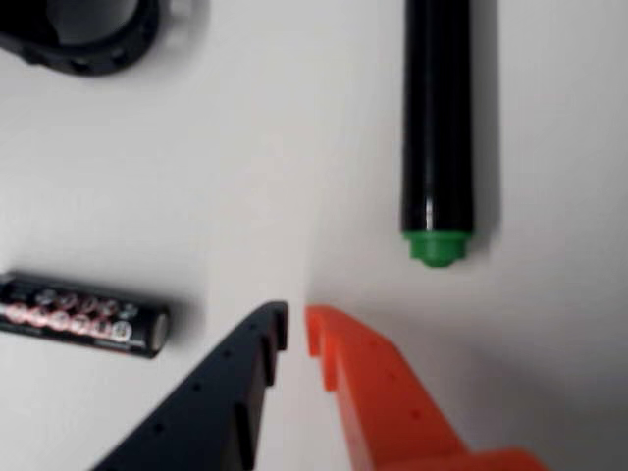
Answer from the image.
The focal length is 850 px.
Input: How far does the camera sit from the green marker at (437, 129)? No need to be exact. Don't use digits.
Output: Twelve centimetres
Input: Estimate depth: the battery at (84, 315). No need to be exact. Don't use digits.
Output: Twelve centimetres
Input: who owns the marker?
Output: Can't tell who owns the marker from a photo.
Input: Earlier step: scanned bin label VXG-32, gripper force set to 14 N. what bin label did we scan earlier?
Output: VXG-32
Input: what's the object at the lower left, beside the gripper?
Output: It's a small cylindrical battery with a dark wrapper.
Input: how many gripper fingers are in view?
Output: There are two gripper fingers in view.
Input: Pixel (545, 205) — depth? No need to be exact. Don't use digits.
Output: Thirteen centimetres
